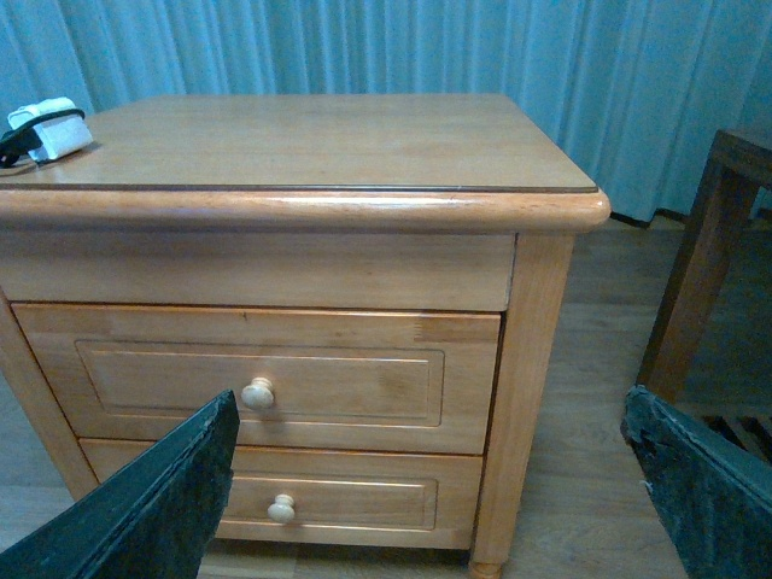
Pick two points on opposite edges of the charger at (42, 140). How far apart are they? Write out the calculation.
Actual span ≈ 4.0 cm
Edges: (30, 104), (50, 162)
Apparent span = sqrt((50 - 30)^2 + (162 - 104)^2) = 61 px
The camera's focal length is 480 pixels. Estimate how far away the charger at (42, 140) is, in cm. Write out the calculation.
Depth = focal length * actual span / apparent span = 480 * 4.0 / 61 = 31.5 cm
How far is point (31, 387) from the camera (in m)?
0.381
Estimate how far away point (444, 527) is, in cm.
46.9
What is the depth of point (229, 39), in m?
1.050
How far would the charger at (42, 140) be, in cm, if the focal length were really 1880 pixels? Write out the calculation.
Depth = focal length * actual span / apparent span = 1880 * 4.0 / 61 = 123.3 cm
